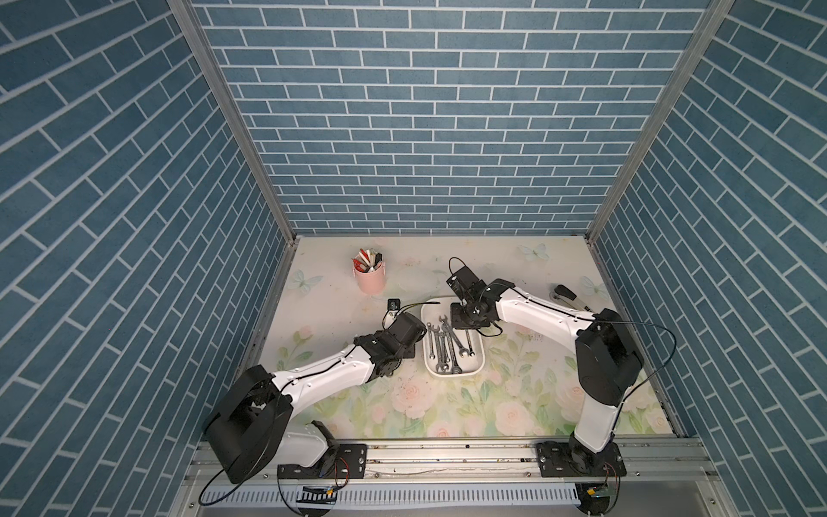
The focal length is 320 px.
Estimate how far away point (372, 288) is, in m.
1.065
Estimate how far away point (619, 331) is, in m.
0.506
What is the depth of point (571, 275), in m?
1.121
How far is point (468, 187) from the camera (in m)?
1.100
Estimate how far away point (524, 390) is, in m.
0.866
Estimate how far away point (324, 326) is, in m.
0.981
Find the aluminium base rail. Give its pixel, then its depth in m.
(456, 458), 0.766 m
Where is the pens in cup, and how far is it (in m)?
(368, 260), 1.032 m
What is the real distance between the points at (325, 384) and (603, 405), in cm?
44.4
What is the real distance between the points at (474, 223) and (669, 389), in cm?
79.0
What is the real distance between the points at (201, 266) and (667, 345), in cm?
125.6
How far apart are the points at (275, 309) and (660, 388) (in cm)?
119.6
